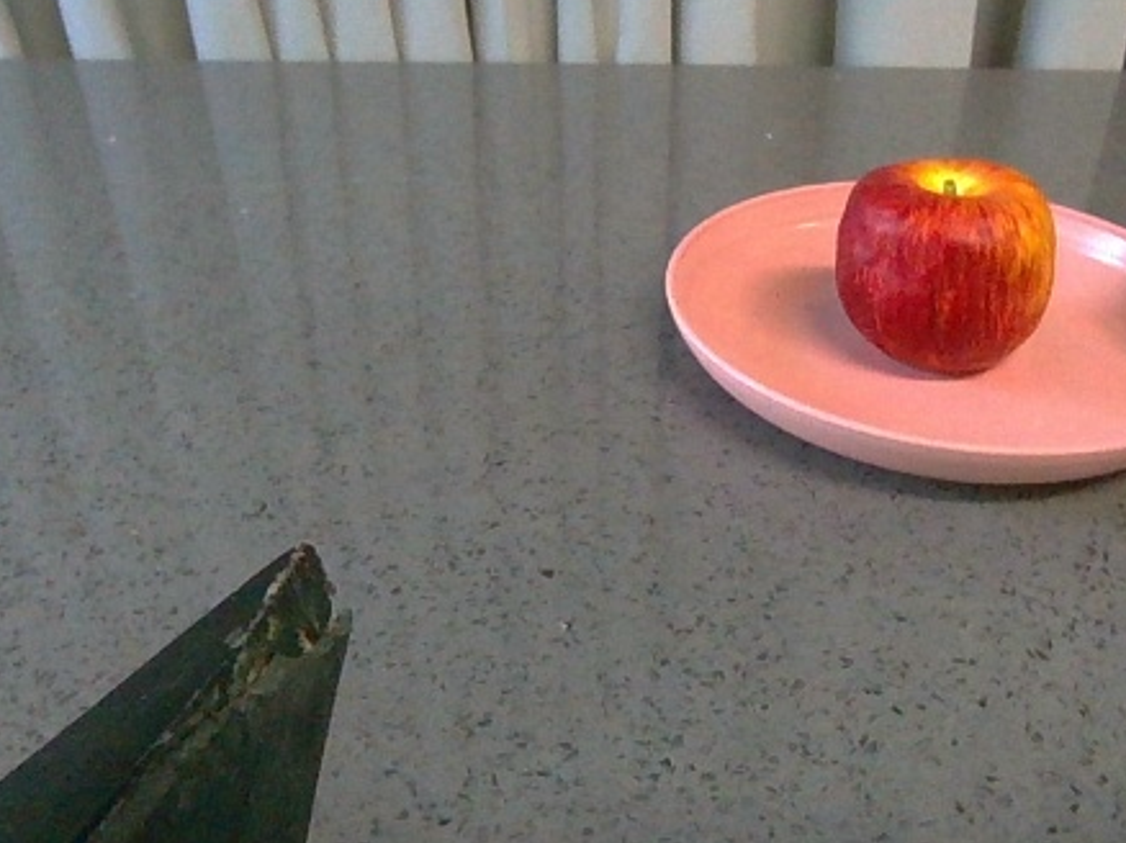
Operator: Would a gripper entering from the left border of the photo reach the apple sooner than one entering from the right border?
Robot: no
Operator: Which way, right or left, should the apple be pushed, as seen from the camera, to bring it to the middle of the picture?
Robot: left
